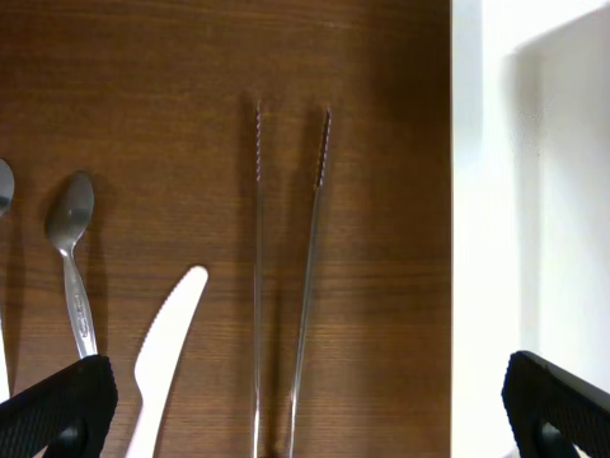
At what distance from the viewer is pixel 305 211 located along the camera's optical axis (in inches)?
9.72

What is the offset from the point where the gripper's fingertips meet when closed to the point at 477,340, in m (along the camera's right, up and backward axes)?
(0.083, -0.020, -0.104)

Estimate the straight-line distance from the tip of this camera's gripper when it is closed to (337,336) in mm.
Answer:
156

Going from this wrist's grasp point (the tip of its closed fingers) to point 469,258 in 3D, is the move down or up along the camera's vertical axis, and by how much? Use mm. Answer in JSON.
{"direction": "up", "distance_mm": 19}

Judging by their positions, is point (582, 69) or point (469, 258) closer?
point (469, 258)

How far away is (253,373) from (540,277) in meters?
0.186

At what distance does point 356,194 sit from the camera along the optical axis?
0.249 meters

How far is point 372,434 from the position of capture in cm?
24.8

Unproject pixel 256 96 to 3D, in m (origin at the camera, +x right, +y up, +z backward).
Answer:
(-0.029, 0.079, -0.246)

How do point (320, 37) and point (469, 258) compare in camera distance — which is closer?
point (469, 258)

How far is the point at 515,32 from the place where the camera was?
0.777ft

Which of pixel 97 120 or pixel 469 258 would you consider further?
pixel 97 120

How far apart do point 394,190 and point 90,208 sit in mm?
178

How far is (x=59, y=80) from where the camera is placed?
238 millimetres

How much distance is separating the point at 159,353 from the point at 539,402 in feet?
0.683

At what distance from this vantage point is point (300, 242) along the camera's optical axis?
9.70 inches

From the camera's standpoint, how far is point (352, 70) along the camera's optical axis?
25.0 centimetres

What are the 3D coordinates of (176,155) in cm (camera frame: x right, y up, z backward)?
(-7.5, 4.3, -24.2)

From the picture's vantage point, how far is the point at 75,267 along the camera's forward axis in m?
0.237

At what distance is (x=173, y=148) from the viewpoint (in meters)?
0.242

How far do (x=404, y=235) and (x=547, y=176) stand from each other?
0.095 m

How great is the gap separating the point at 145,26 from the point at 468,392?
0.266 meters

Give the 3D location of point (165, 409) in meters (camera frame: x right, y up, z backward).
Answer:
(-0.081, -0.104, -0.239)

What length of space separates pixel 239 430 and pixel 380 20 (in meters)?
0.260

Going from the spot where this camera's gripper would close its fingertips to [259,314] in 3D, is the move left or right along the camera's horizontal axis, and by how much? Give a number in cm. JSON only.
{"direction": "left", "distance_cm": 2.7}
